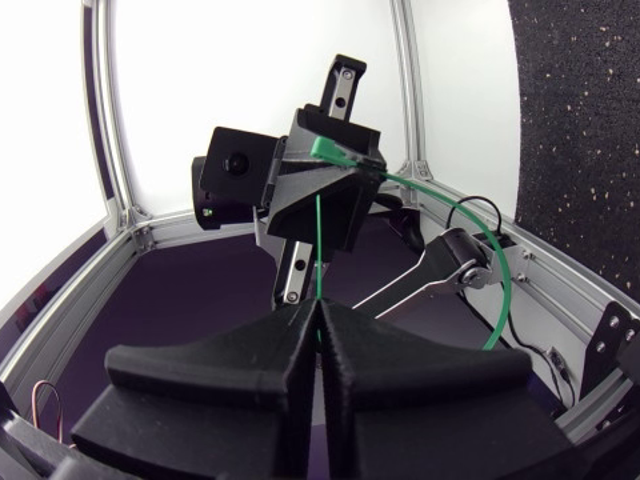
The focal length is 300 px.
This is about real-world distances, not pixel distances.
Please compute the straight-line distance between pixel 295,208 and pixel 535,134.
Straight line: 0.390 meters.
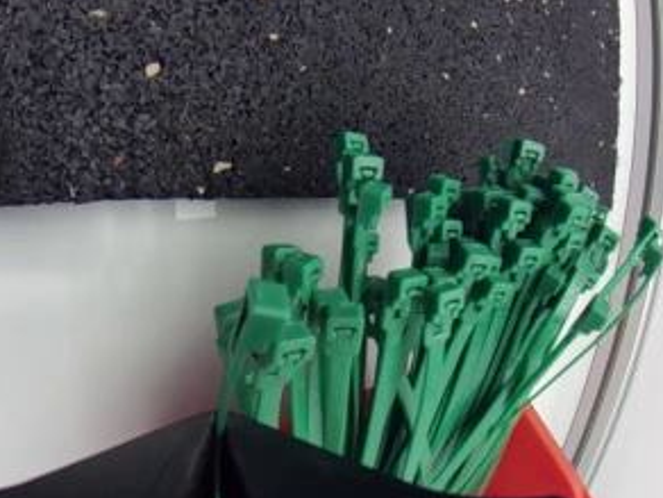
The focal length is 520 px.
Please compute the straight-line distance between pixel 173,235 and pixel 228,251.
Straight line: 0.022 meters.
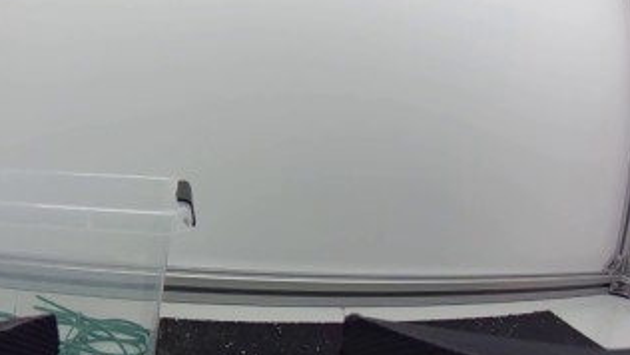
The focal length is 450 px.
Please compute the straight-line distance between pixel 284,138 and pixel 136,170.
Straight line: 0.210 meters.
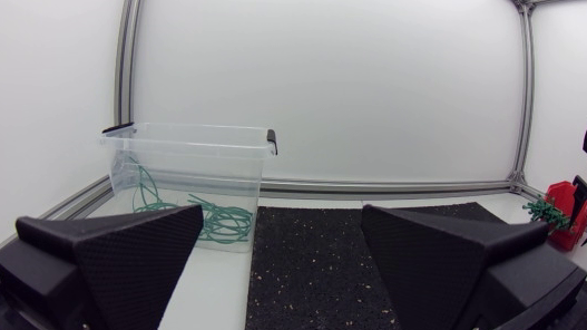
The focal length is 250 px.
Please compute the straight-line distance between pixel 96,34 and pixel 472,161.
Straight line: 1.131 meters.
